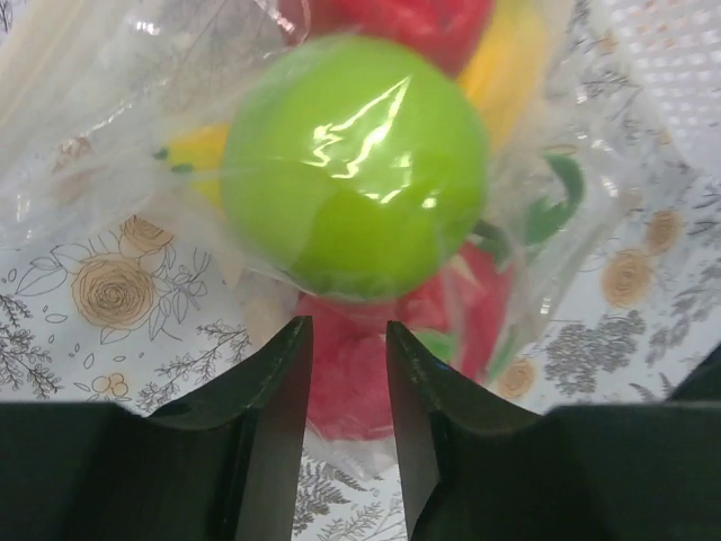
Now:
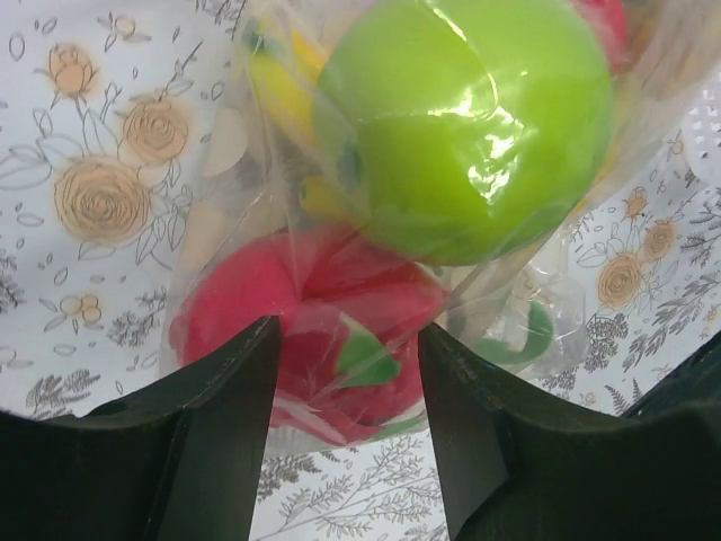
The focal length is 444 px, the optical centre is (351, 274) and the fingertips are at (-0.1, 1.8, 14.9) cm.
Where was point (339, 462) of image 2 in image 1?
[366, 491]
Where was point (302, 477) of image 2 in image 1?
[332, 508]
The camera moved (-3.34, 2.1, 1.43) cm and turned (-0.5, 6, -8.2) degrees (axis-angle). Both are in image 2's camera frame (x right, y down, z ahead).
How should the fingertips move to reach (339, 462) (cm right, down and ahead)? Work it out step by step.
In image 1: (366, 491)
Lens distortion: small
Corrected for the turn = (366, 491) rotated by (0.5, -6, 8.2) degrees = (289, 484)
Shift in x = 289 − 339 = -50 px
Pixels from centre = 289 − 351 = -62 px
Depth = (focal length × move right − pixels from centre × move ahead) ÷ shift = (444 × (-3.34) − (-62) × 1.43) ÷ (-50) = (-1482.96 − (-88.66)) ÷ (-50) = -1394.3 ÷ (-50) = 27.9 cm
Right of the camera = (x − centre x) × depth ÷ focal length = (339 − 351) × 27.9 ÷ 444 = -0.8 cm
Down from the camera = (y − centre y) × depth ÷ focal length = (462 − 274) × 27.9 ÷ 444 = 11.8 cm
Offset = (right, down, depth) − fingertips = (-0.8, 11.8, 27.9) − (-0.1, 1.8, 14.9) = (-0.7, 10.0, 13.0) cm
Between the fingers? no
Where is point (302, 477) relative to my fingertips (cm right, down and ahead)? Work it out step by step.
In image 1: (332, 508)
Lens distortion: small
Corrected for the turn = (332, 508) rotated by (0.5, -6, 8.2) degrees = (252, 498)
Shift in x = 252 − 302 = -50 px
Pixels from centre = 252 − 351 = -99 px
Depth = (focal length × move right − pixels from centre × move ahead) ÷ shift = (444 × (-3.34) − (-99) × 1.43) ÷ (-50) = (-1482.96 − (-141.57)) ÷ (-50) = -1341.39 ÷ (-50) = 26.8 cm
Right of the camera = (x − centre x) × depth ÷ focal length = (302 − 351) × 26.8 ÷ 444 = -3.0 cm
Down from the camera = (y − centre y) × depth ÷ focal length = (477 − 274) × 26.8 ÷ 444 = 12.3 cm
Offset = (right, down, depth) − fingertips = (-3.0, 12.3, 26.8) − (-0.1, 1.8, 14.9) = (-2.9, 10.5, 11.9) cm
Between the fingers? no
